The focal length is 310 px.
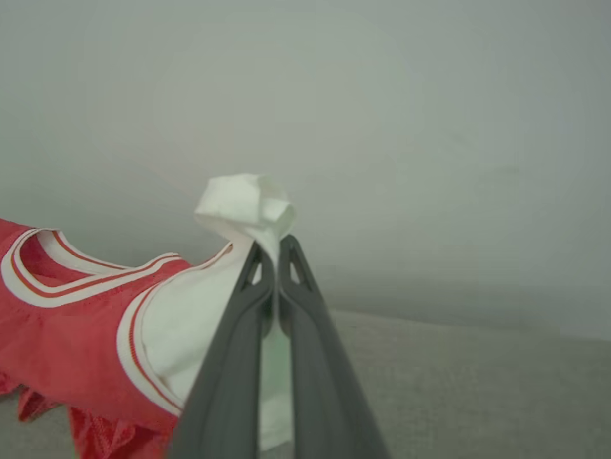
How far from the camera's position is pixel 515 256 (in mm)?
373

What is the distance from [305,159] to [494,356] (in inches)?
8.72

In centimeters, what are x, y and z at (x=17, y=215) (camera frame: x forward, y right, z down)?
(36.6, -38.2, -1.9)

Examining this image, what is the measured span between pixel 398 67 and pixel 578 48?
0.428ft

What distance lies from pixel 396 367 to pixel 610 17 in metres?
0.29

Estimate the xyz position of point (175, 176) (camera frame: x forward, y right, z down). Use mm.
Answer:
(320, -139, -57)

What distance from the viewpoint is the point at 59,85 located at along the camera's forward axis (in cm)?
26.0

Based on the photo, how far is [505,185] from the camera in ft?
1.03

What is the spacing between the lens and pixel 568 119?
27.0 cm

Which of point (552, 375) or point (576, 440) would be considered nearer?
point (576, 440)

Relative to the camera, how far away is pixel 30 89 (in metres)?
0.26

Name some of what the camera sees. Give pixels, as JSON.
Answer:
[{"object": "garment", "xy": [14, 299]}]

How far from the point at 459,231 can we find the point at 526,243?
0.08 m

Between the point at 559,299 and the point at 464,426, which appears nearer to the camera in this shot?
the point at 464,426

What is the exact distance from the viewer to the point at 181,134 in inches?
11.39

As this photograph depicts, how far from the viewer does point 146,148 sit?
300 mm

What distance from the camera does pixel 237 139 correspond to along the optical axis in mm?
292

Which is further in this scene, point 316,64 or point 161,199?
point 161,199
